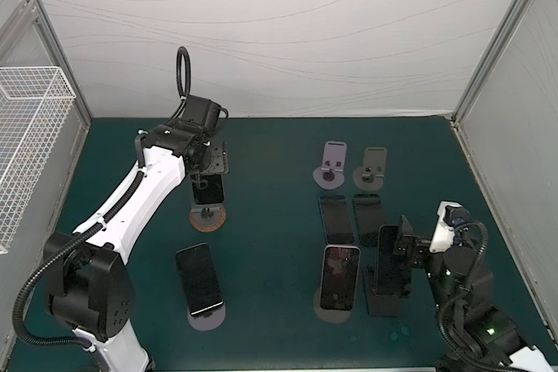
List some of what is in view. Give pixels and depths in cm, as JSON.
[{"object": "front left phone", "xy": [203, 291], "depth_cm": 79.8}, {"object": "front middle grey stand", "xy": [336, 317], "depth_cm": 85.2}, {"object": "phone on lilac stand", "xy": [338, 225], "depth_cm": 99.3}, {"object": "phone from grey stand", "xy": [365, 205], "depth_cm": 103.7}, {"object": "front left grey stand", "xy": [209, 321], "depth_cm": 84.9}]
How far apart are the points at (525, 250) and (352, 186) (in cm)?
45.6
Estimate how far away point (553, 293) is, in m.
0.896
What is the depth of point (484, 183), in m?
1.153
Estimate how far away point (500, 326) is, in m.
0.579
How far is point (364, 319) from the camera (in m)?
0.850
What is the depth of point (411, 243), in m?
0.720
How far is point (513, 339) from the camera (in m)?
0.565
